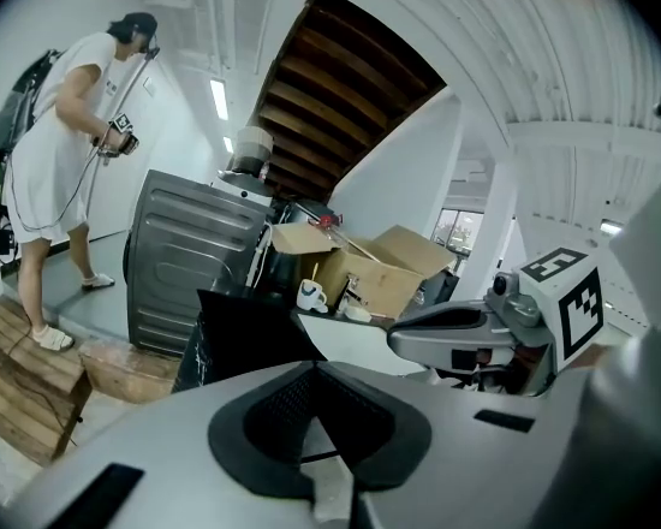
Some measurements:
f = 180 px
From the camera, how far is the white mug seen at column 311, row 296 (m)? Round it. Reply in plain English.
Its depth is about 0.6 metres.
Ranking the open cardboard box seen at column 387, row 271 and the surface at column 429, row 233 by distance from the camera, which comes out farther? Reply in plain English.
I'd go with the surface at column 429, row 233.
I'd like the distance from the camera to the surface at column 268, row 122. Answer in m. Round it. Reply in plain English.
The camera is 1.6 metres from the surface at column 268, row 122.
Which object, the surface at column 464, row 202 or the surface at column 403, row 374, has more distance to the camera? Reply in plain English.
It's the surface at column 464, row 202.
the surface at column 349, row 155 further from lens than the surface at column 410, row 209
Yes.
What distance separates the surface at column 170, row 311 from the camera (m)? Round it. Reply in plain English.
0.6 metres or so.
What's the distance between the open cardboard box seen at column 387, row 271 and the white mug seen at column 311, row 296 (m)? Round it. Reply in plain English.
Just about 0.4 metres.
